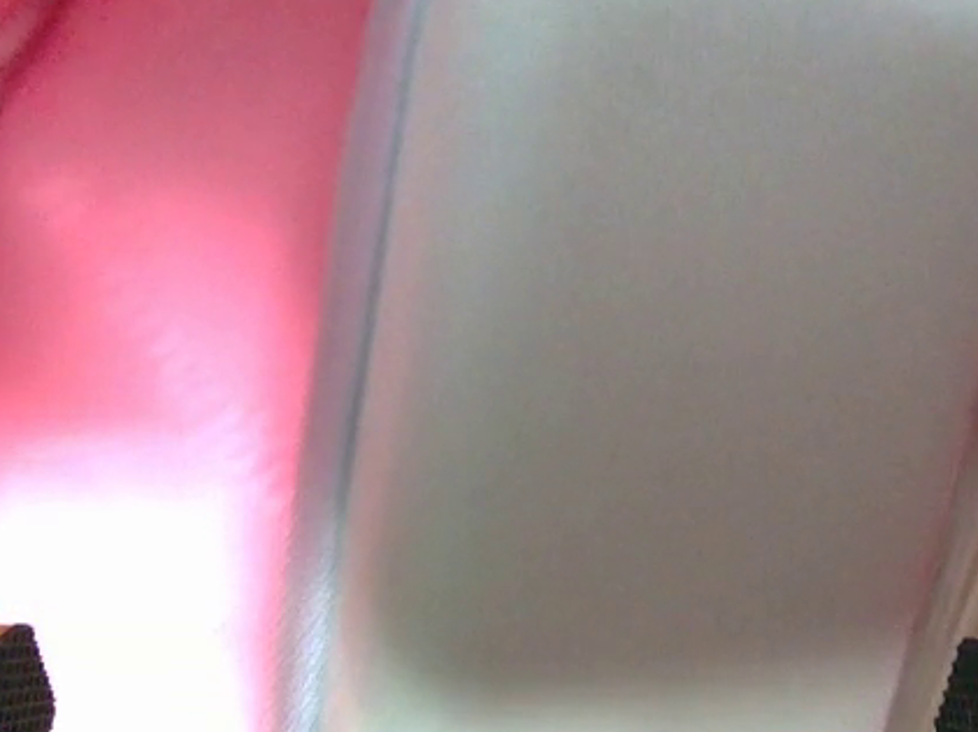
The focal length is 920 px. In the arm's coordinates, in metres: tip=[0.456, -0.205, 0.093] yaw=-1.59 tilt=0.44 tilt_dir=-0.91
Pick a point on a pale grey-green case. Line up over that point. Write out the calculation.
Pale grey-green case: at (691, 291)
Spot straight below the gripper: (496, 680)
Error right in the image ≈ 0.019 m
Error up in the image ≈ 0.040 m
Image right, in the arm's axes = (cos(yaw), sin(yaw)) = (cos(-1.59), sin(-1.59)) = (-0.019, -1.000)
Image up, in the arm's axes = (-sin(yaw), cos(yaw)) = (1.000, -0.019)
Move = error right × image right + error up × image up = 0.019 × (-0.019, -1.000) + 0.040 × (1.000, -0.019) = (0.040, -0.020) m
Goal = tip + move = (0.456, -0.205) + (0.040, -0.020) = (0.496, -0.225) m
Distance to move = √(0.040² + (-0.020)²) = 0.045 m
Lined up already (within 0.02 m)? 0.045 ≥ 0.02, so no
